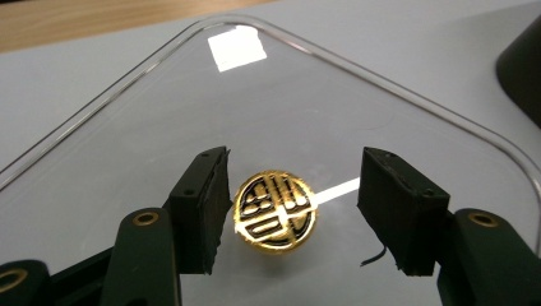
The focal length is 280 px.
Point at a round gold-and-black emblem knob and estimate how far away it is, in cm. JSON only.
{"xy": [274, 211], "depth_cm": 10.7}
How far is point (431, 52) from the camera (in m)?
0.21
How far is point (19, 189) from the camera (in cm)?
14.0
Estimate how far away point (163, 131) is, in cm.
16.2
